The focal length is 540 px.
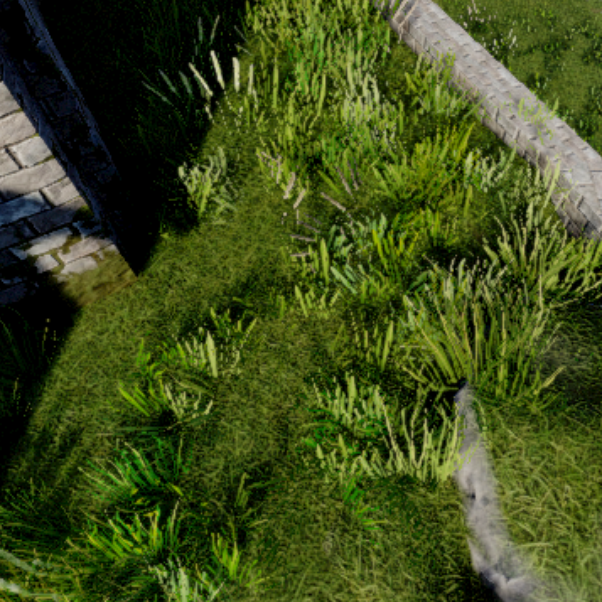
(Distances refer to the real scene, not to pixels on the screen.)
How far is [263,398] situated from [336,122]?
268cm

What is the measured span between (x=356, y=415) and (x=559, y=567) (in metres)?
1.54

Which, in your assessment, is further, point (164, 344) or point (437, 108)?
point (437, 108)

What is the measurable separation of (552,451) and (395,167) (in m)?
2.76

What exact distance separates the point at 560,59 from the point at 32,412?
1421 cm

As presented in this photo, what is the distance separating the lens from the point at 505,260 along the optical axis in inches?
172

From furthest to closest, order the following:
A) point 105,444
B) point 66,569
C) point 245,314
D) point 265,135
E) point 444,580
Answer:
point 265,135 → point 245,314 → point 105,444 → point 66,569 → point 444,580

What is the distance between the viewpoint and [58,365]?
4.50 metres

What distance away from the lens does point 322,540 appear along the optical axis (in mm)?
3739

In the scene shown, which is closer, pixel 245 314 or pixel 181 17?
pixel 245 314

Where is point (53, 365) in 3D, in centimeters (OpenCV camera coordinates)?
(-183, 45, 451)

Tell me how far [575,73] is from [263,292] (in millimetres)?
12326

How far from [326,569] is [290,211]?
2.93m

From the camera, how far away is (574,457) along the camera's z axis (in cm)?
324

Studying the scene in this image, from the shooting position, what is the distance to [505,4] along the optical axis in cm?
1423

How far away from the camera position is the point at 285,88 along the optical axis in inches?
218

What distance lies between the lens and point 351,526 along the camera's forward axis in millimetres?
3692

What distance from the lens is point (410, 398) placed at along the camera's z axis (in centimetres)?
399

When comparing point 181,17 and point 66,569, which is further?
point 181,17

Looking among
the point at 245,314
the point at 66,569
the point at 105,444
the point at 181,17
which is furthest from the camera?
the point at 181,17

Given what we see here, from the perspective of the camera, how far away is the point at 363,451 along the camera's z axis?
12.4 ft

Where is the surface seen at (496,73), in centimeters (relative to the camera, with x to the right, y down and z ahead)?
(231, -268, 585)

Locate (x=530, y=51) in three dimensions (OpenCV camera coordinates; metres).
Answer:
(6.16, -6.71, 13.16)
